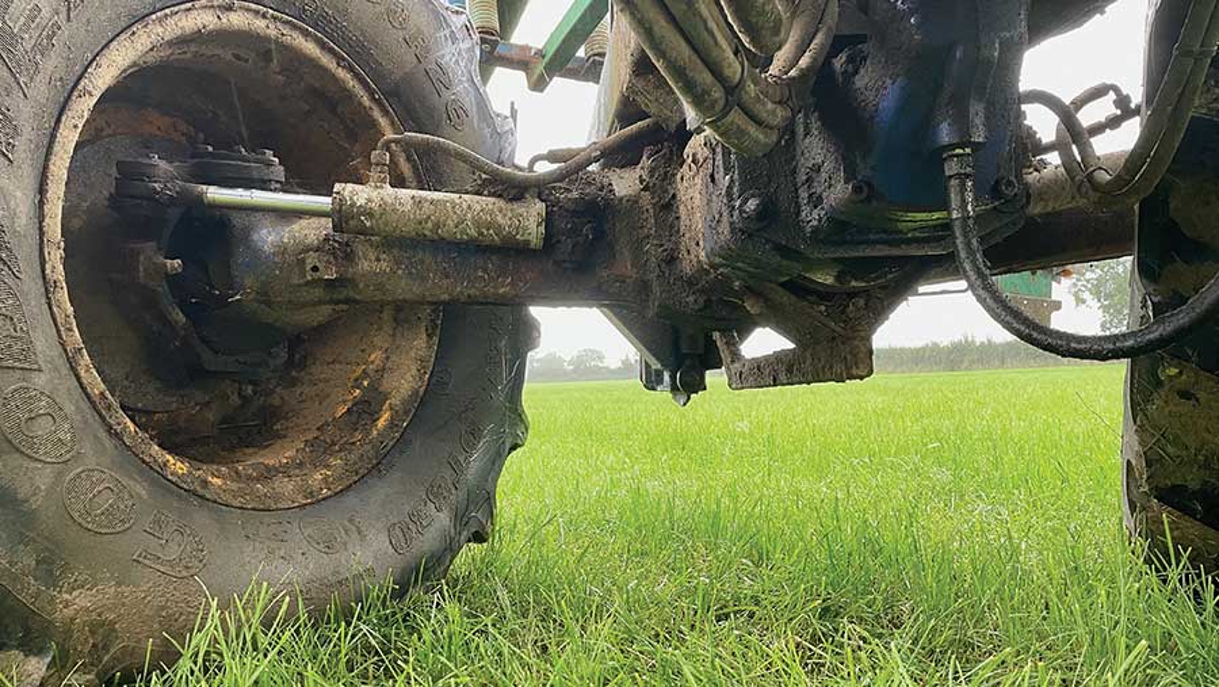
Jaw opening for the hydraulic hose located at 515,174 in meters? Reply in plain English. For the hydraulic hose located at 515,174, the width is 0.02 meters.
